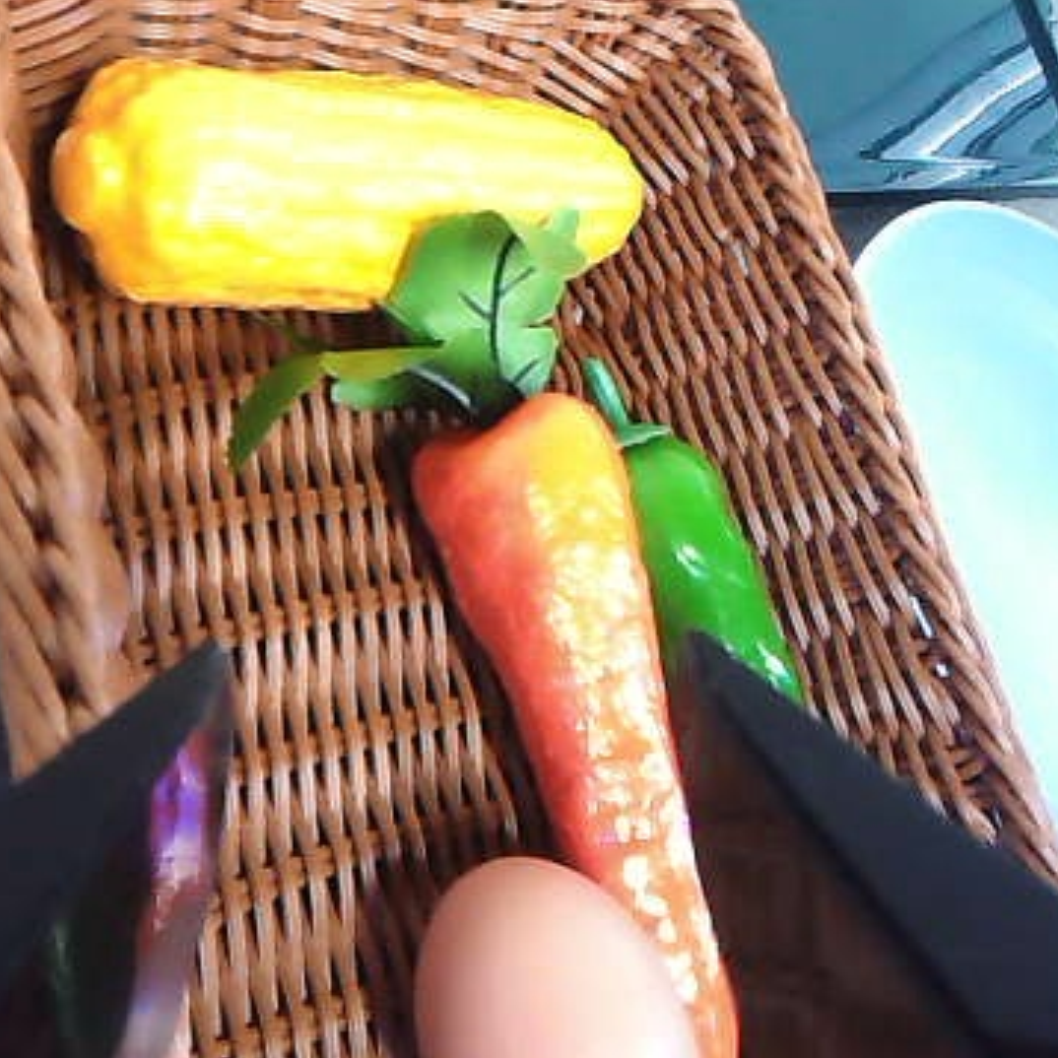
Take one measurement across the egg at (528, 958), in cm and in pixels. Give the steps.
Real size: about 4.2 cm
Edges: (421, 958), (663, 958)
Size in pixels = 663 - 421 = 242 px
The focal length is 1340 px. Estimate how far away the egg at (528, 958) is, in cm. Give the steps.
Distance = focal length * real size / size in pixels = 1340 * 4.2 / 242 = 23.3 cm
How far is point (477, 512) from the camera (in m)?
0.252
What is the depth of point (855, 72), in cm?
44.9
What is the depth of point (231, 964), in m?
0.228
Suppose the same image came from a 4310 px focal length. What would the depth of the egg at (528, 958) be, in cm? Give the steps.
Distance = focal length * real size / size in pixels = 4310 * 4.2 / 242 = 74.8 cm
